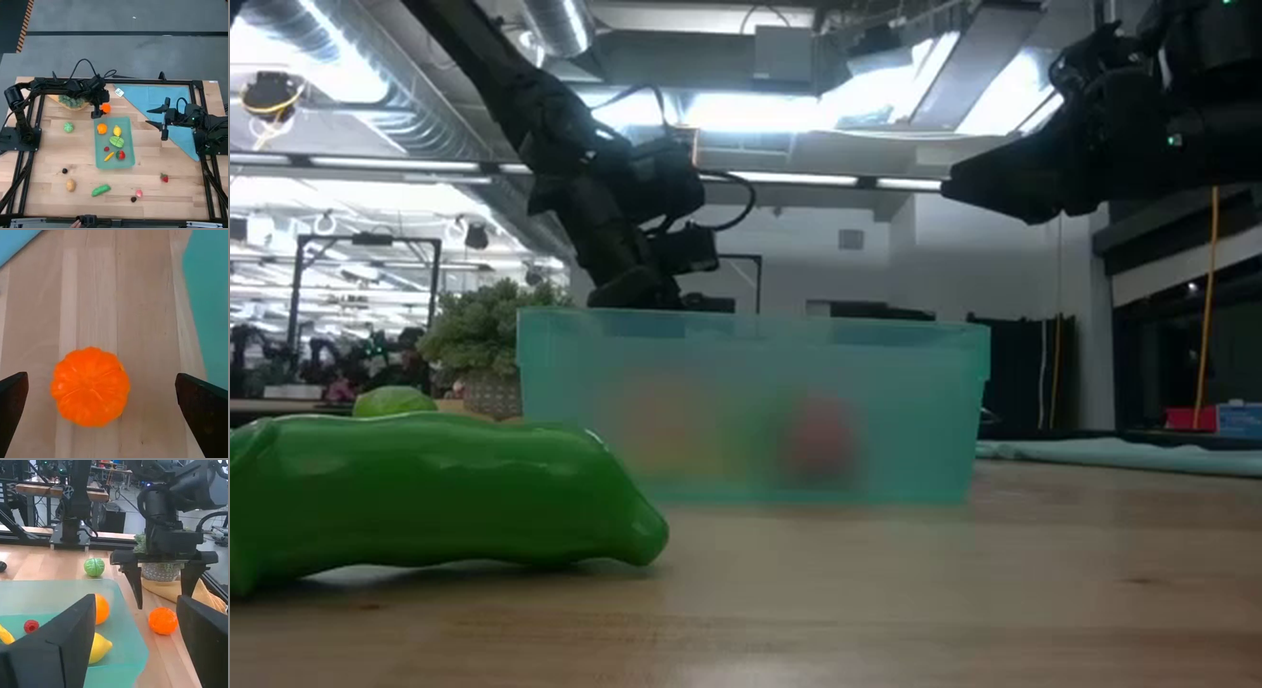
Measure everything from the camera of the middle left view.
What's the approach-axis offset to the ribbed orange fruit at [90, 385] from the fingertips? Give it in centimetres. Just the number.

0.7

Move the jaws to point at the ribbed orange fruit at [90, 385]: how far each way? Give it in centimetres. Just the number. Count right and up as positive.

[-0.7, -0.6]

